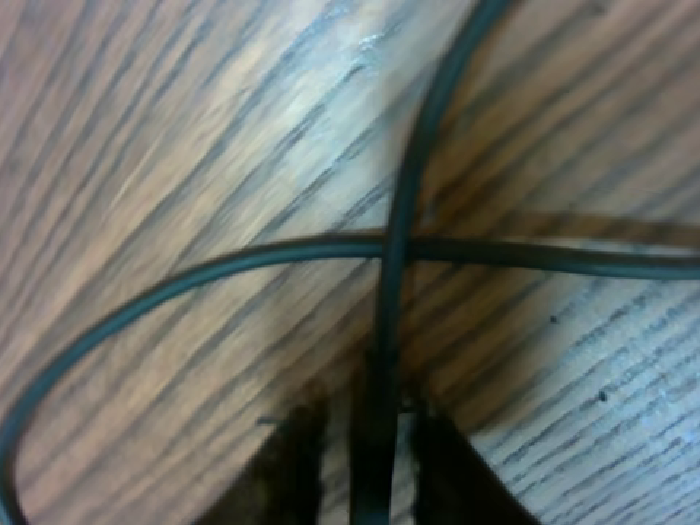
### From the viewpoint of this shot, is the point at column 150, row 428 under 30 centimetres away?
[1] Yes [2] No
[1] Yes

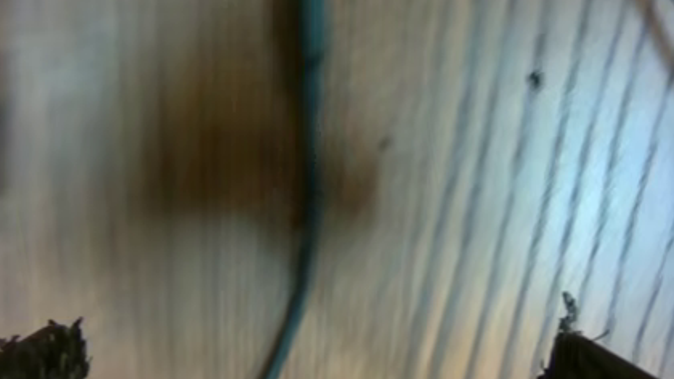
### From the viewpoint of this shot, is the point at column 397, row 309 under 11 centimetres away?
[1] No [2] Yes
[1] No

